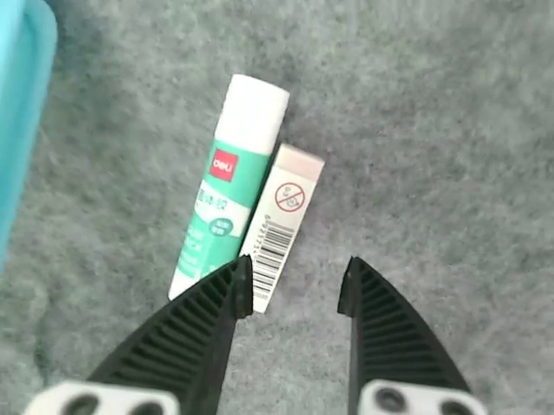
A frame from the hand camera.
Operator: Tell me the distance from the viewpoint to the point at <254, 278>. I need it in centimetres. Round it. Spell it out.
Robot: Fifteen centimetres.
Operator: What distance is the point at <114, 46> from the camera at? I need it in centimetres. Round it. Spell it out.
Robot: Fifteen centimetres.
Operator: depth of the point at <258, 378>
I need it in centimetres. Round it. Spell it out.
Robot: Seventeen centimetres.
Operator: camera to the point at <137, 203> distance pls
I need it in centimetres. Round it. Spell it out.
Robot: Sixteen centimetres.
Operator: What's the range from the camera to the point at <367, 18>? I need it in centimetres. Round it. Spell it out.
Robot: Fourteen centimetres.
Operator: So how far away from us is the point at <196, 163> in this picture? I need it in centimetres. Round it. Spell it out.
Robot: Fifteen centimetres.
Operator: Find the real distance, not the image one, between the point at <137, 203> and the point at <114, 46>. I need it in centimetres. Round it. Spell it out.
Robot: Six centimetres.
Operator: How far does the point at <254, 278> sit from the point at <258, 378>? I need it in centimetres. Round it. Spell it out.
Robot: Five centimetres.
